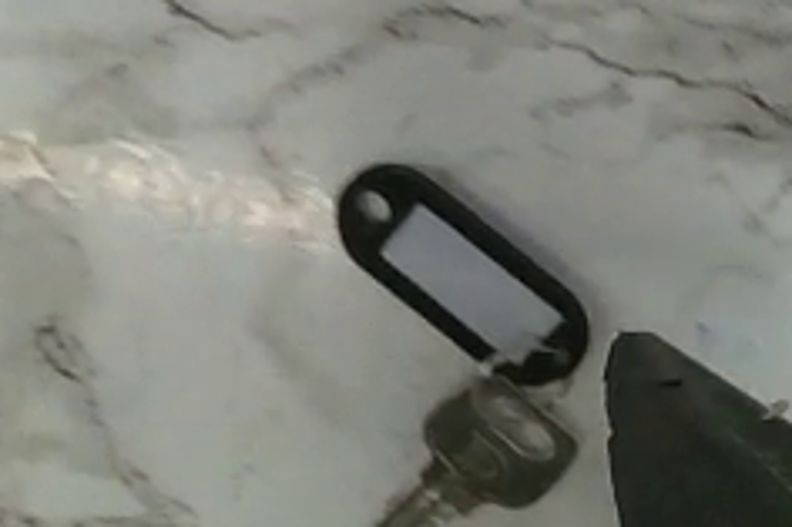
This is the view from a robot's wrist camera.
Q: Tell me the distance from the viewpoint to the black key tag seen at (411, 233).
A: 8.8 in
